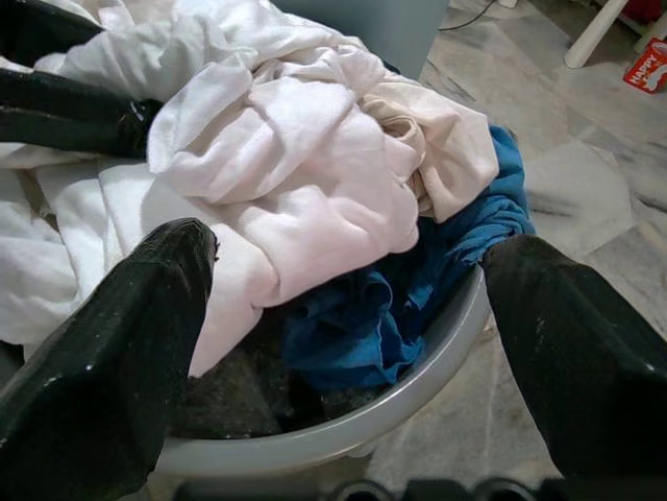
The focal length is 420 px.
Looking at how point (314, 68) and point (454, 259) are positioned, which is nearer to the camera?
point (314, 68)

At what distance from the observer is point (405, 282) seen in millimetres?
276

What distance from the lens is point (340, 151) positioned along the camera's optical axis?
7.59 inches

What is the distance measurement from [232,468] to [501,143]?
0.246 meters

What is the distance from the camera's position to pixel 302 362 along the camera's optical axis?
0.228 meters

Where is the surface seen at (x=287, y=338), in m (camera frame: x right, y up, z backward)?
(-0.025, -0.048, -0.230)

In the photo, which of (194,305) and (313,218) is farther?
(313,218)

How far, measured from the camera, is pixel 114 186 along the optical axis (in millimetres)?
180

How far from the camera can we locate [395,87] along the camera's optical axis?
0.848 feet

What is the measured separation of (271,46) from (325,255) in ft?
0.342

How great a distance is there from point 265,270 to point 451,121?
139 mm

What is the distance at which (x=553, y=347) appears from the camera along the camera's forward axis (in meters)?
0.074

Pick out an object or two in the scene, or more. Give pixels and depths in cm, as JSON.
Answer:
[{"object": "blue garment", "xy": [417, 292], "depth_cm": 26.8}, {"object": "round grey laundry basket", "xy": [417, 382], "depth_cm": 22.2}]

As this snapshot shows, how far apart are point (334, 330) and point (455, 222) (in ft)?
0.338

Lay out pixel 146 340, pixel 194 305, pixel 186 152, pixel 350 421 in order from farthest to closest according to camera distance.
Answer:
1. pixel 350 421
2. pixel 186 152
3. pixel 194 305
4. pixel 146 340

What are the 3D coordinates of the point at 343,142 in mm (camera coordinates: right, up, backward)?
(4, 48, -193)

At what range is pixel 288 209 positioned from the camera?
187mm

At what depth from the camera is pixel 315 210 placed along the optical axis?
0.617ft
